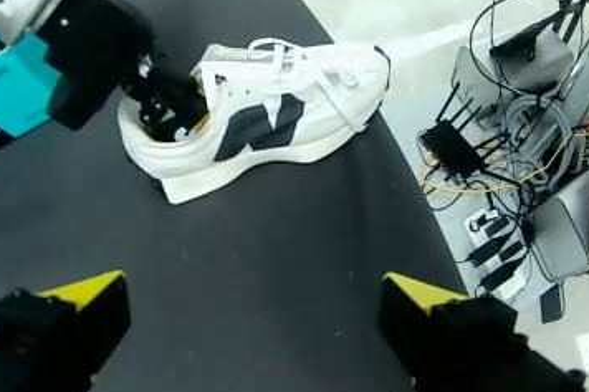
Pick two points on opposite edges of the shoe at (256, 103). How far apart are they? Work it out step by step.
Physical size ≈ 11.7 cm
Edges: (240, 51), (274, 161)
Size in pixels = √((274 − 240)² + (161 − 51)²) = 115 px
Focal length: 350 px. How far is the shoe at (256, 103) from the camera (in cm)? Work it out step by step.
Distance from the camera = focal length × physical size / size in pixels = 350 × 11.7 / 115 = 35.6 cm
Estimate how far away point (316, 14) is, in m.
1.602
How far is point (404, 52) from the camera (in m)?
1.351
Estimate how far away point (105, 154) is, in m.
0.446
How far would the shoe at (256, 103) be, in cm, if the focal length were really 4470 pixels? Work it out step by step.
Distance from the camera = focal length × physical size / size in pixels = 4470 × 11.7 / 115 = 454.8 cm
